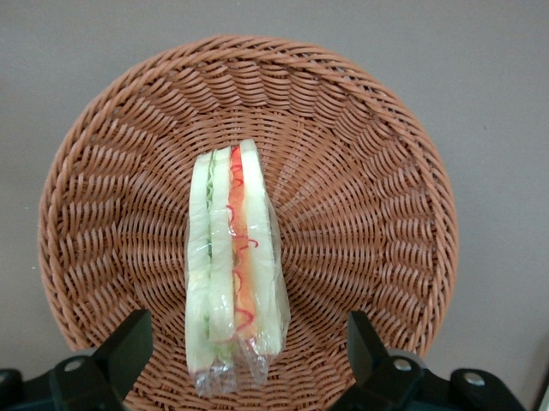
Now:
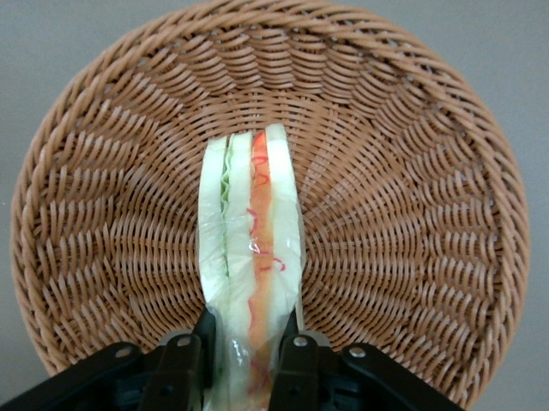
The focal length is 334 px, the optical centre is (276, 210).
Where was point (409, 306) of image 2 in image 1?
[372, 285]
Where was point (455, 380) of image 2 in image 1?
[406, 341]
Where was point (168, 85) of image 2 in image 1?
[164, 106]
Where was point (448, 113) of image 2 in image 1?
[386, 123]
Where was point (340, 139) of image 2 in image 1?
[306, 146]
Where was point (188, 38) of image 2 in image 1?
[179, 70]
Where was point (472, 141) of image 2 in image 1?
[406, 144]
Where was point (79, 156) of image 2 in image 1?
[93, 165]
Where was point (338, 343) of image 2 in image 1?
[313, 318]
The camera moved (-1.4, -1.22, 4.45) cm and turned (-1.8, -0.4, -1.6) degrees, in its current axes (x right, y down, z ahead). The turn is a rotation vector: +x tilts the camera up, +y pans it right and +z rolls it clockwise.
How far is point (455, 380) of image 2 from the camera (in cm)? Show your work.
Same point in image 1: (406, 341)
Lens distortion: small
Without the rotation = (406, 341) rotated by (1.8, 0.4, 1.6) degrees = (404, 333)
Shift in x = 404 - 455 = -51 px
Pixels from centre = 404 - 276 = 128 px
Depth = (focal length · move right - pixels from centre · move ahead) / shift = (334 · (-1.4) - 128 · 4.45) / (-51) = (-467.6 - 569.6) / (-51) = -1037.2 / (-51) = 20.3 cm
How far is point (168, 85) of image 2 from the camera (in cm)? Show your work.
Same point in image 1: (164, 106)
Lens distortion: small
Without the rotation = (164, 106) rotated by (1.8, 0.4, 1.6) degrees = (169, 92)
Shift in y = 92 - 85 = 7 px, too small to triangulate
Depth by eye ≈ 19.3 cm
